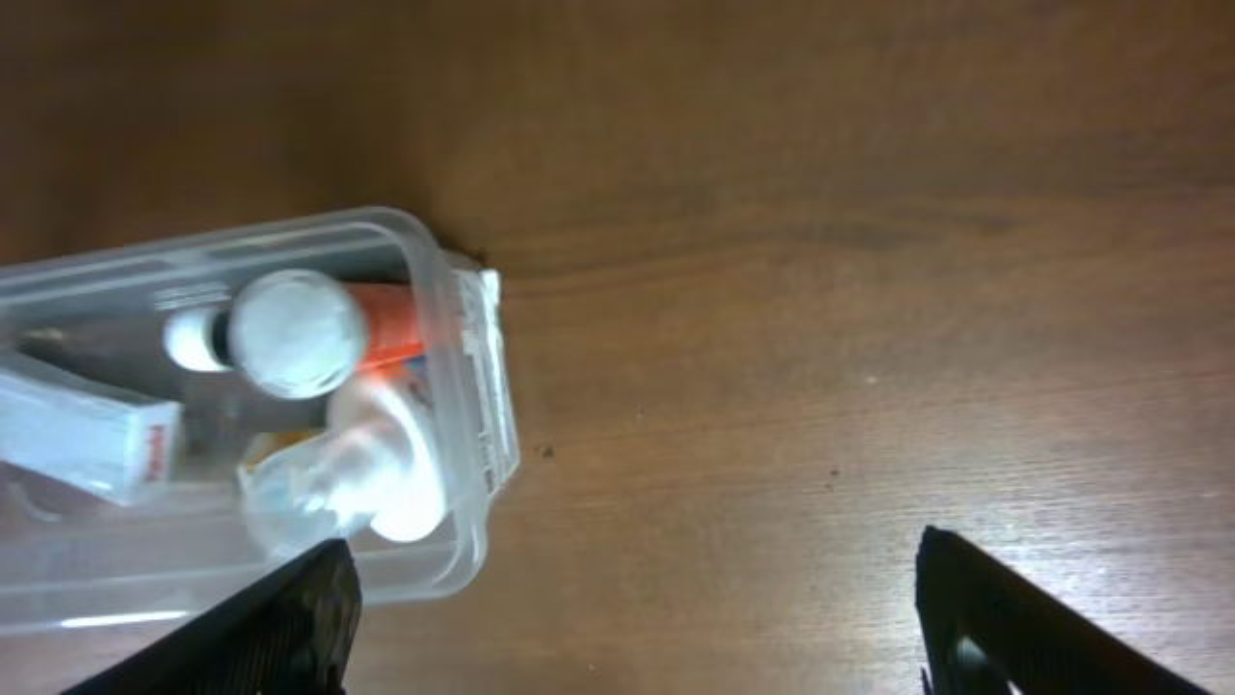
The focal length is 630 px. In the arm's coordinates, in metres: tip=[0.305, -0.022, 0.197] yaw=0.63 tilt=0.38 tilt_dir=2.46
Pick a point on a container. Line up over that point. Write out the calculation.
Container: pixel (105, 562)
Spot straight below the gripper: (658, 394)
Gap right in the image: about -0.302 m
Gap up in the image: about -0.098 m
Image right, in the arm's axes = (cos(yaw), sin(yaw)) = (cos(0.63), sin(0.63)) = (0.808, 0.589)
Image up, in the arm's axes = (-sin(yaw), cos(yaw)) = (-0.589, 0.808)
Move = gap right * image right + gap up * image up = -0.302 * (0.808, 0.589) + (-0.098) * (-0.589, 0.808) = (-0.186, -0.257) m
Target = tip + move = (0.305, -0.022) + (-0.186, -0.257) = (0.119, -0.279) m
Distance to move = sqrt((-0.186)^2 + (-0.257)^2) = 0.317 m
Lined up before the move (within 0.02 m)? 0.317 >= 0.02, so no
